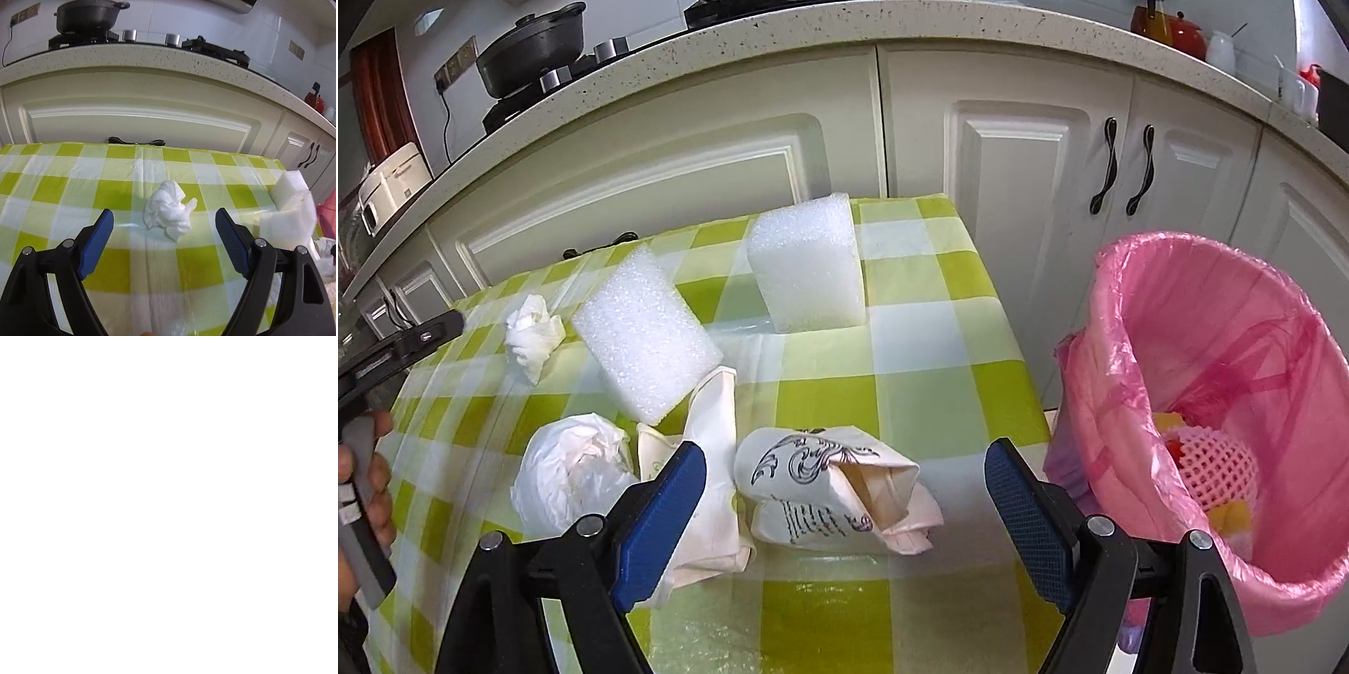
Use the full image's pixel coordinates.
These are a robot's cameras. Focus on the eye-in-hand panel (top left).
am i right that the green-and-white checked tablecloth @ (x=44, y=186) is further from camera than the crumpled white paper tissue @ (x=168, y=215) yes
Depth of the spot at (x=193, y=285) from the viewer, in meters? About 0.149 meters from the camera.
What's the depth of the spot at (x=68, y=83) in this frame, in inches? Somewhere near 9.2 inches.
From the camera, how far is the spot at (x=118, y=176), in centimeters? Maybe 25.7 centimeters.
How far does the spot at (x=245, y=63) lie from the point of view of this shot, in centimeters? That's 40.9 centimeters.
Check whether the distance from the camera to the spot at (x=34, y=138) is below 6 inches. no
